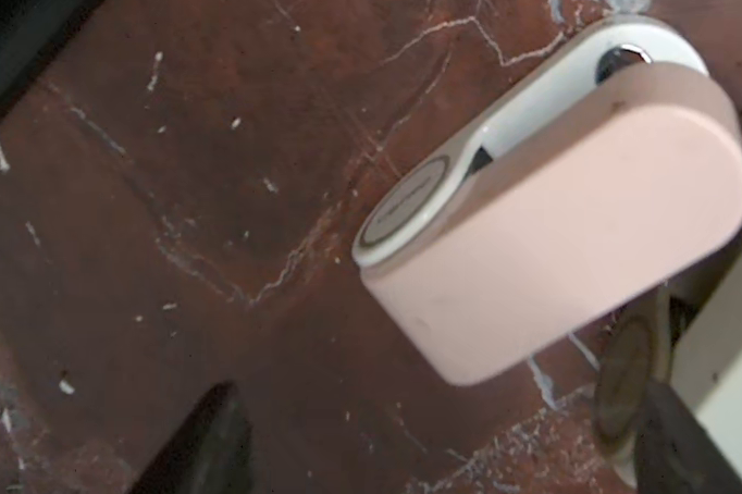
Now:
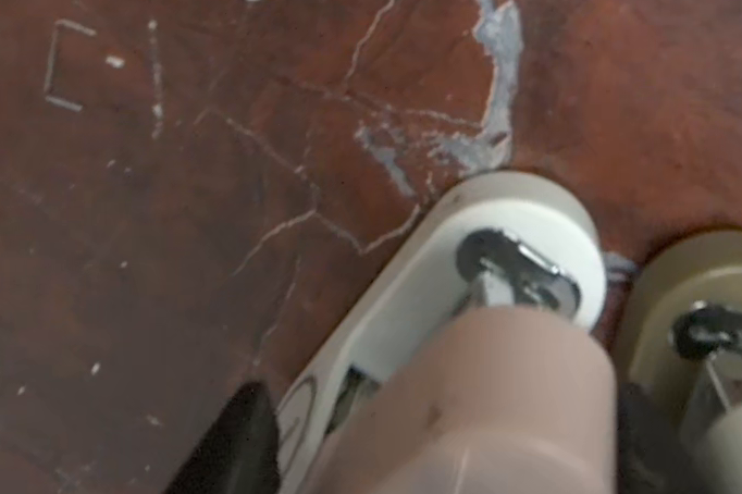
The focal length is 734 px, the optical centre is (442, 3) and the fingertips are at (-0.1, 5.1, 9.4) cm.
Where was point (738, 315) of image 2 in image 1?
out of view
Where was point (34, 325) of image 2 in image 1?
[197, 68]
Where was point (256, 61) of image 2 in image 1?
out of view
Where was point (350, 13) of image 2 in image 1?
out of view
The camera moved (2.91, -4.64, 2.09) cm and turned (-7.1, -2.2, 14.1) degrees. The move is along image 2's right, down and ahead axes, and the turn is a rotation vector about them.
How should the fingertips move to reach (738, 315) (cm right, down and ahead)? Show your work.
In image 1: out of view, so can't triangulate
Depth by eye ~ 10.4 cm
Right of the camera ~ 4.2 cm
Down from the camera ~ 4.1 cm
From the fingertips = (right, down, depth) - fingertips = (4.2, 4.1, 10.4) - (-0.1, 5.1, 9.4) = (4.3, -1.0, 1.0) cm
Would closing now pinch that exact spot? maybe
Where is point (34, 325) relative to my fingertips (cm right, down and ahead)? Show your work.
In image 1: (197, 68)
Lens distortion: small
Without the rotation = (197, 68) rotated by (7.1, 2.2, -14.1) degrees = (241, 31)
Parallax in y = 31 - 325 = -294 px
Pixels from centre = 31 - 3 = 28 px
Depth = (focal length * move down - pixels from centre * move ahead) / parallax = (734 * (-4.64) - 28 * 2.09) / (-294) = (-3405.76 - 58.52) / (-294) = -3464.28 / (-294) = 11.8 cm
Right of the camera ~ -6.6 cm
Down from the camera ~ 4.8 cm
From the fingertips = (right, down, depth) - fingertips = (-6.6, 4.8, 11.8) - (-0.1, 5.1, 9.4) = (-6.5, -0.3, 2.4) cm
Would closing now pinch that exact spot? no
